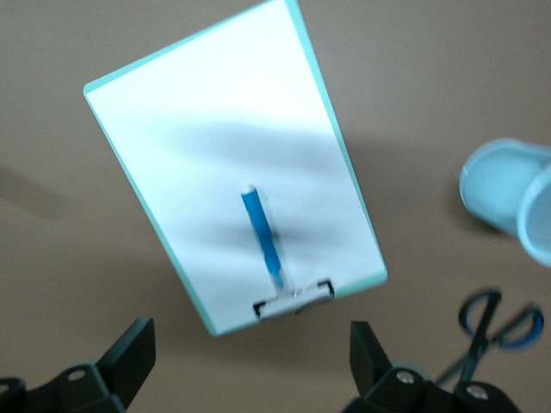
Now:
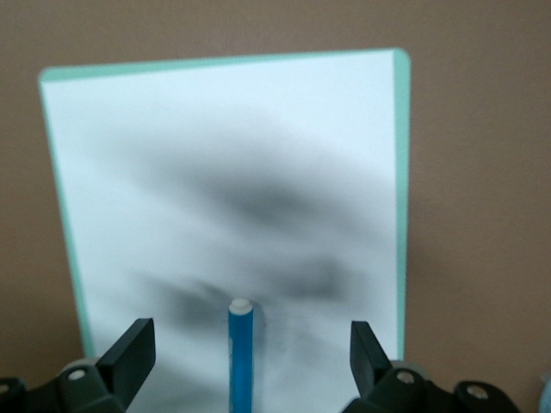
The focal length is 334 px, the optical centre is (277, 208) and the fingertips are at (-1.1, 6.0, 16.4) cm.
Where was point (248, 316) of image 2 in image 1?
[254, 194]
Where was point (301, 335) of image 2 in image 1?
[291, 197]
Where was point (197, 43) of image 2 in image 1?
[164, 36]
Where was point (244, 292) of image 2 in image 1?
[246, 181]
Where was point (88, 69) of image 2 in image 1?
[108, 76]
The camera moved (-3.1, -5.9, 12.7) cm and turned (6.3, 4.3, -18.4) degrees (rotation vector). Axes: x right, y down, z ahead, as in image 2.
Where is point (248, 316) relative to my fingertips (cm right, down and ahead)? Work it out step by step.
In image 1: (254, 194)
Lens distortion: small
With the camera's turn undone = (254, 194) rotated by (-6.3, -4.3, 18.4) degrees = (229, 220)
Shift in y = 220 - 316 = -96 px
Pixels from centre = 220 - 208 = 12 px
Depth = (focal length × move down - pixels from centre × move ahead) / shift = (334 × (-5.9) - 12 × 12.7) / (-96) = (-1970.6 - 152.4) / (-96) = -2123 / (-96) = 22.1 cm
Right of the camera = (x - centre x) × depth / focal length = (248 - 277) × 22.1 / 334 = -1.9 cm
Down from the camera = (y - centre y) × depth / focal length = (316 - 208) × 22.1 / 334 = 7.1 cm
Offset = (right, down, depth) - fingertips = (-1.9, 7.1, 22.1) - (-1.1, 6.0, 16.4) = (-0.8, 1.1, 5.7) cm
Would the fingertips close on that exact spot? no
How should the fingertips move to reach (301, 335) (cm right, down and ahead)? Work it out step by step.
In image 1: (291, 197)
Lens distortion: small
With the camera's turn undone = (291, 197) rotated by (-6.3, -4.3, 18.4) degrees = (263, 234)
Shift in y = 234 - 335 = -101 px
Pixels from centre = 234 - 208 = 26 px
Depth = (focal length × move down - pixels from centre × move ahead) / shift = (334 × (-5.9) - 26 × 12.7) / (-101) = (-1970.6 - 330.2) / (-101) = -2300.8 / (-101) = 22.8 cm
Right of the camera = (x - centre x) × depth / focal length = (301 - 277) × 22.8 / 334 = 1.6 cm
Down from the camera = (y - centre y) × depth / focal length = (335 - 208) × 22.8 / 334 = 8.7 cm
Offset = (right, down, depth) - fingertips = (1.6, 8.7, 22.8) - (-1.1, 6.0, 16.4) = (2.7, 2.7, 6.4) cm
Would the fingertips close on that exact spot? no
